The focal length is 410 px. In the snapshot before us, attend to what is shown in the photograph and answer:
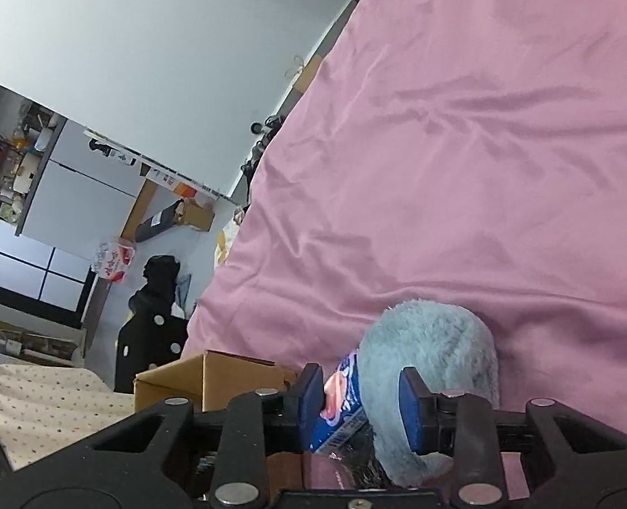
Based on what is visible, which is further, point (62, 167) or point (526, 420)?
point (62, 167)

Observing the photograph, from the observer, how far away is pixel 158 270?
5.402 ft

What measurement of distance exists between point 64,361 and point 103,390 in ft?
7.387

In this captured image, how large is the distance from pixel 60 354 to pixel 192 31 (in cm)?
253.1

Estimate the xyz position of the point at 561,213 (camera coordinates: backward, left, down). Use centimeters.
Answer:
(-20.8, -14.2, -2.5)

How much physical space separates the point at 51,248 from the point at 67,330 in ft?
2.009

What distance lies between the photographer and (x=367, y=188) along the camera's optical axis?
0.342m

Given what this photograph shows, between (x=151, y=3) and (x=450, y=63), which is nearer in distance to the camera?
(x=450, y=63)

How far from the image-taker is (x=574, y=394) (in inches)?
6.58

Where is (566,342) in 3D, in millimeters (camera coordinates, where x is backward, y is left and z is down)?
(-179, -128, 44)

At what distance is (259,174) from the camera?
0.491 metres

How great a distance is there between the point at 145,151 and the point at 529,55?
1190 mm

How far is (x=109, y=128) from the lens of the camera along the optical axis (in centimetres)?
111.7

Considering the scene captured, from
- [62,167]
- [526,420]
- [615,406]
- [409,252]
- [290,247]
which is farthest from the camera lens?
[62,167]

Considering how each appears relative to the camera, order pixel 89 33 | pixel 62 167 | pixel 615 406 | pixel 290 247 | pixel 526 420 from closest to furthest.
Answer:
pixel 526 420 < pixel 615 406 < pixel 290 247 < pixel 89 33 < pixel 62 167

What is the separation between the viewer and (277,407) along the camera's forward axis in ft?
0.324

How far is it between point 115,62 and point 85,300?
7.370 ft

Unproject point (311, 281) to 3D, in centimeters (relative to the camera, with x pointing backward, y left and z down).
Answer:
(-35.8, 0.2, 2.4)

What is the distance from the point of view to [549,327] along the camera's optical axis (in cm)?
18.7

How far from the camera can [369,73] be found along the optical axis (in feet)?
1.277

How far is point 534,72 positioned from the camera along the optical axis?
0.814 ft

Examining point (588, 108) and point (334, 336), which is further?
point (334, 336)

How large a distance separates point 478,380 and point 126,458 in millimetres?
161
